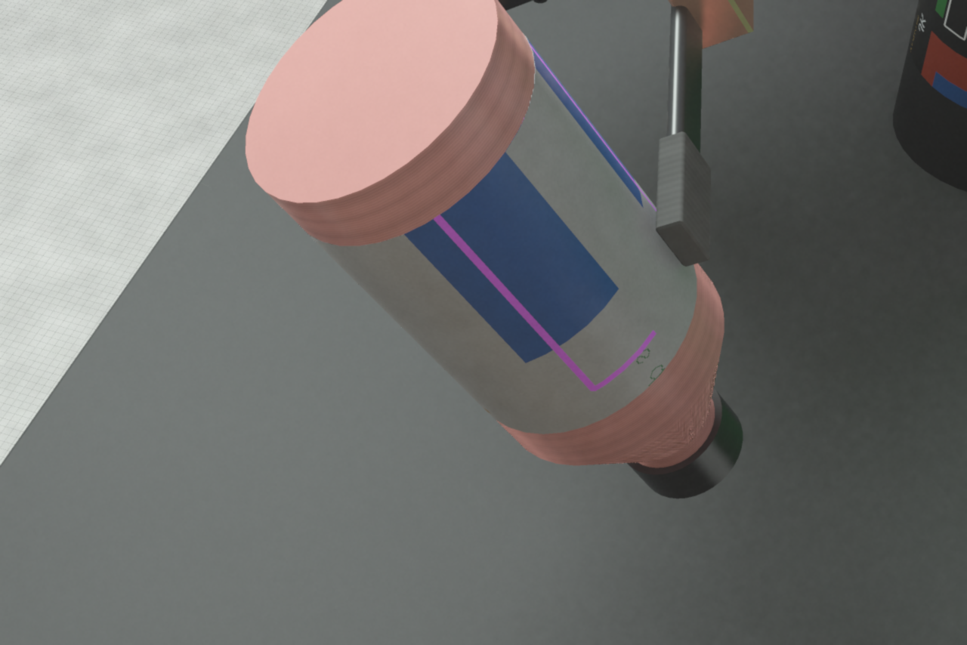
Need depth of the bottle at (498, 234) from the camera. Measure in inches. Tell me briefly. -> I'd say 13.7 inches.
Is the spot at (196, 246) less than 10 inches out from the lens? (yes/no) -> no
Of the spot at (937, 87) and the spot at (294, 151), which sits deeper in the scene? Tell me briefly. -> That would be the spot at (937, 87).
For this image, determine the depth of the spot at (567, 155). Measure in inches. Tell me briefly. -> It's 14.0 inches away.
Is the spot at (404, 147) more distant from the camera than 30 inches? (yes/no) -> no
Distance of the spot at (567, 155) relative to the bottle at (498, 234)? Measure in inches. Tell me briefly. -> Around 0.9 inches.
